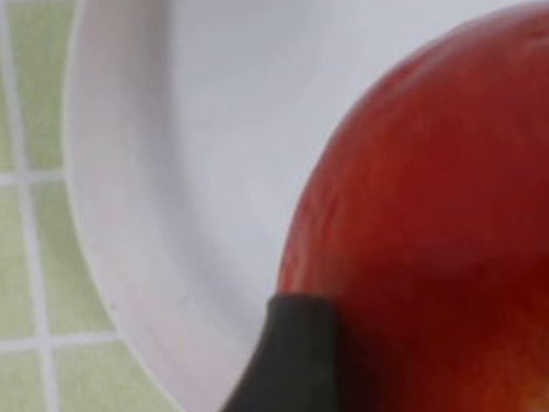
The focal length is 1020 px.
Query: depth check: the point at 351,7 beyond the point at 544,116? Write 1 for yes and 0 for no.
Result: 1
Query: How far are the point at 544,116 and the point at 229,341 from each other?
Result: about 14.5 cm
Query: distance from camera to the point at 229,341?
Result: about 23.4 cm
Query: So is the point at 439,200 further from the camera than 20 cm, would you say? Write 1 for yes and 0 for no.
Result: 0
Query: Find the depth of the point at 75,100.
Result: about 20.3 cm
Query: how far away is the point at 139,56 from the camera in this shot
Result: about 21.3 cm
